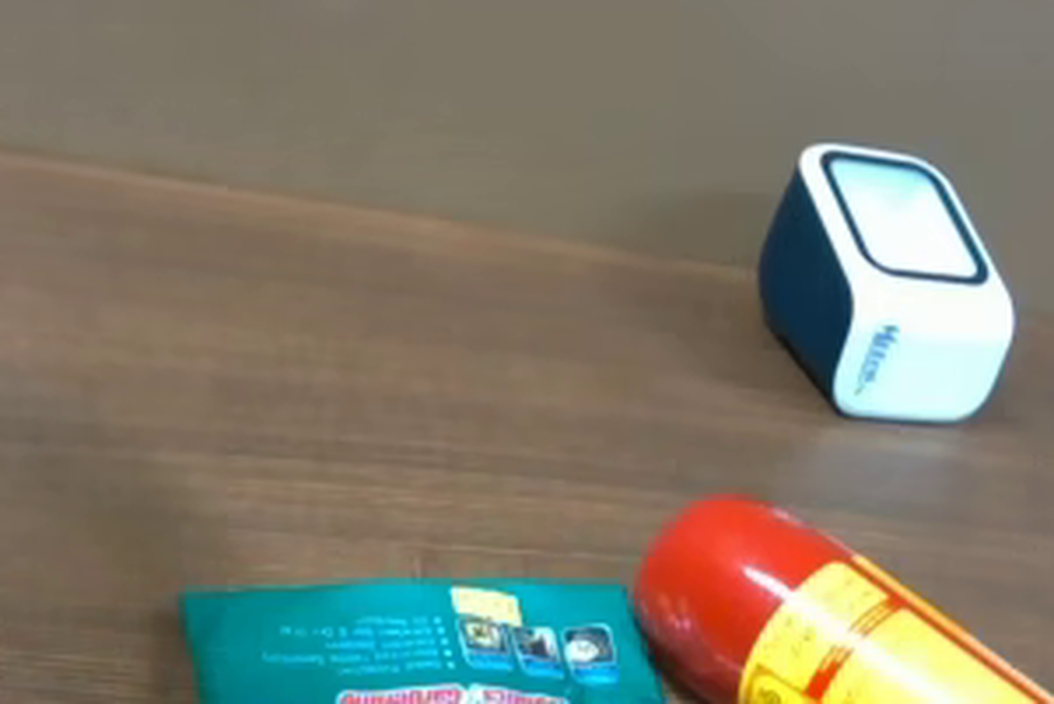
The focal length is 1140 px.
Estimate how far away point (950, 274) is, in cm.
52.2
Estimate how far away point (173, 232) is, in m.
0.537
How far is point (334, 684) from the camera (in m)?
0.308
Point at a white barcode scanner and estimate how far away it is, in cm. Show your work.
Location: (884, 288)
Edges: (760, 269), (1010, 300)
Span in pixels = √((1010 - 760)² + (300 - 269)²) = 252 px
Physical span ≈ 11.9 cm
Depth = focal length × physical span / span in pixels = 1140 × 11.9 / 252 = 53.8 cm
